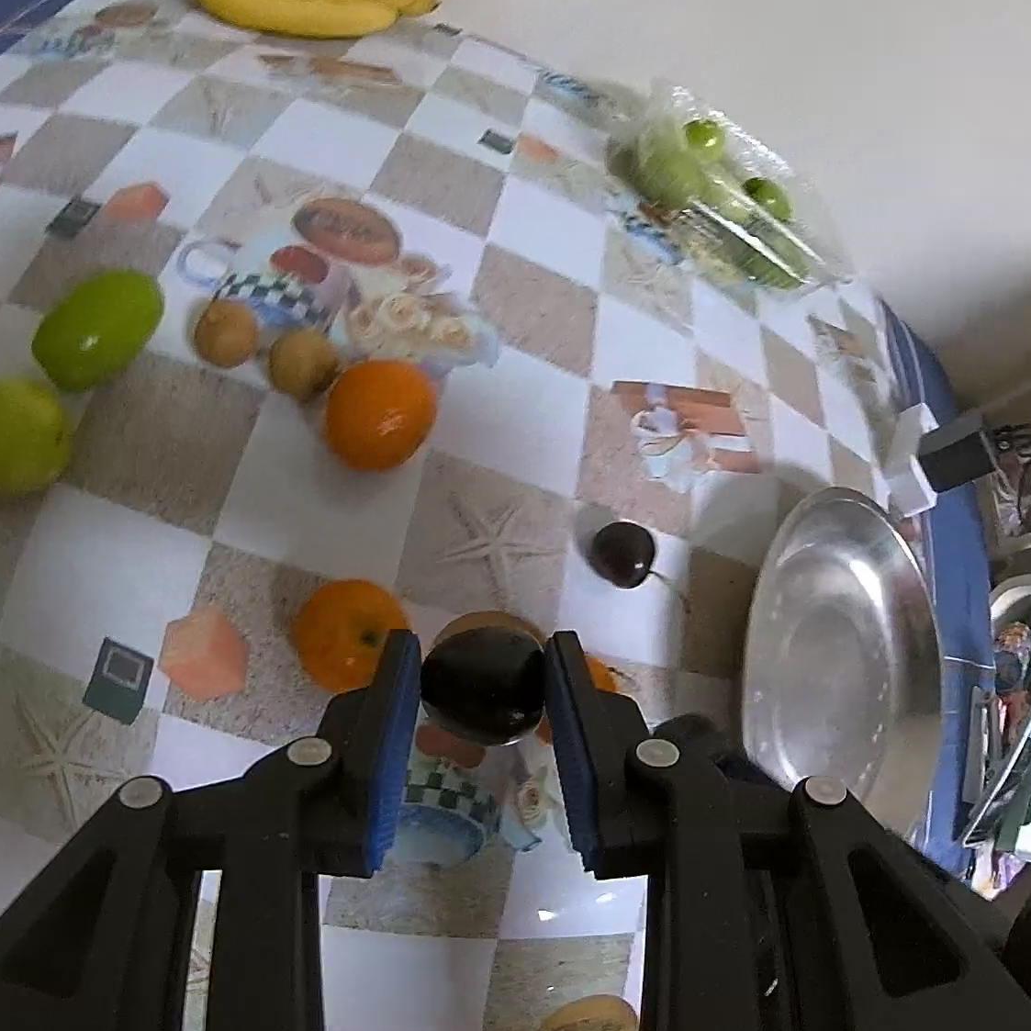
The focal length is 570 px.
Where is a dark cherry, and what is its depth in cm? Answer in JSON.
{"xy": [621, 553], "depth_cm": 22.0}
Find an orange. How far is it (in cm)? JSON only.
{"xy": [381, 403], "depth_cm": 18.1}
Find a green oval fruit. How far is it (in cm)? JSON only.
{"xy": [110, 312], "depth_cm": 15.7}
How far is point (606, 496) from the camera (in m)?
0.24
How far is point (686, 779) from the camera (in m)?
0.07
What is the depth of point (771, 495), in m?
0.29
